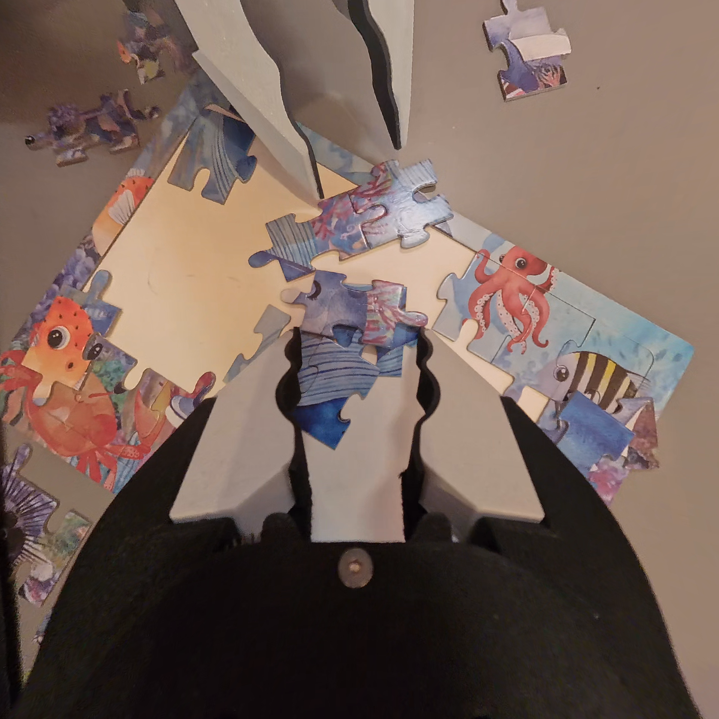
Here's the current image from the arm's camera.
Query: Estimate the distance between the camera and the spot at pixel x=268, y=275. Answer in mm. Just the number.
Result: 160
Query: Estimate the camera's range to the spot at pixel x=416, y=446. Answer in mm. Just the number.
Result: 81
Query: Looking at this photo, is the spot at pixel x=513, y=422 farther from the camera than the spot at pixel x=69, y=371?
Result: no
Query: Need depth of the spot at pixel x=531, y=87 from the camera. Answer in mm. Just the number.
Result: 164
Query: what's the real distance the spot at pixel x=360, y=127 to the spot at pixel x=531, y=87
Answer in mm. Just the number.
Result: 96
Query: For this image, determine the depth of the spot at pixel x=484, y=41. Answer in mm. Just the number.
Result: 168
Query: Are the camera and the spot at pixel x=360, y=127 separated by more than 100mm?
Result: yes
